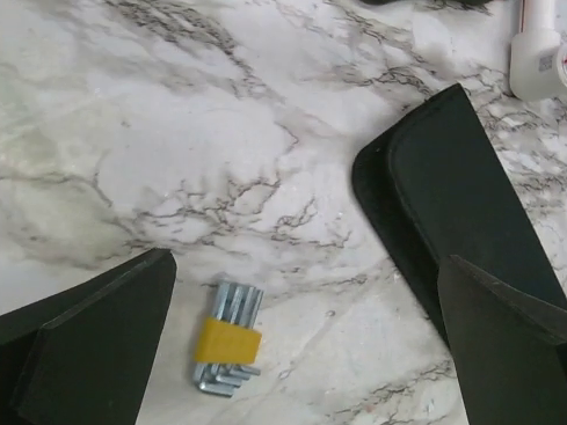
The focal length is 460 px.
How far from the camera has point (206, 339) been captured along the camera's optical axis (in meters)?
0.237

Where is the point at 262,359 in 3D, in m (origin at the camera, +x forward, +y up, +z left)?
(0.257, -0.083, 0.011)

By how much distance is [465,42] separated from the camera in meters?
0.319

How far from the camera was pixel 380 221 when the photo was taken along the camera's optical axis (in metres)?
0.283

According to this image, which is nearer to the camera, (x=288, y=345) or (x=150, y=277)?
(x=150, y=277)

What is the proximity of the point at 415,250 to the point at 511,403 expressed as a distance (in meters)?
0.195

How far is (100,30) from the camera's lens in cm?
22.8

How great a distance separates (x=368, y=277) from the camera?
284 mm

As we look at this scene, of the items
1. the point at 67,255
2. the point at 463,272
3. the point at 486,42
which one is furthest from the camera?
the point at 486,42

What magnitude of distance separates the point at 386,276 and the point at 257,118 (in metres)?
0.128

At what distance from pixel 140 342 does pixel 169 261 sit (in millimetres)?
32

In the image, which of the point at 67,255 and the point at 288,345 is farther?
the point at 288,345

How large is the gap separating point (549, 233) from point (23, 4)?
1.238ft

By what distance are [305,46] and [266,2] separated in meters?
0.033

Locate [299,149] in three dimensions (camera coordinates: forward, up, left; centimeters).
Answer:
(26.8, 3.7, -1.0)

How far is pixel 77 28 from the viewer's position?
22.4 centimetres

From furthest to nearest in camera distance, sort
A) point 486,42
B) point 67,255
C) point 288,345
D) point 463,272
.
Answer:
point 486,42, point 288,345, point 67,255, point 463,272

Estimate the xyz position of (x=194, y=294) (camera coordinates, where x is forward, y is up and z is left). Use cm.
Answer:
(24.3, -4.3, 4.6)

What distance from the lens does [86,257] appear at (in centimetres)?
22.5

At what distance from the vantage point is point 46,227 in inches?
8.60

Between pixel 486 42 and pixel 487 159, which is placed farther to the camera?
pixel 486 42

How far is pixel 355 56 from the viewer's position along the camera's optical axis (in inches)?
11.15
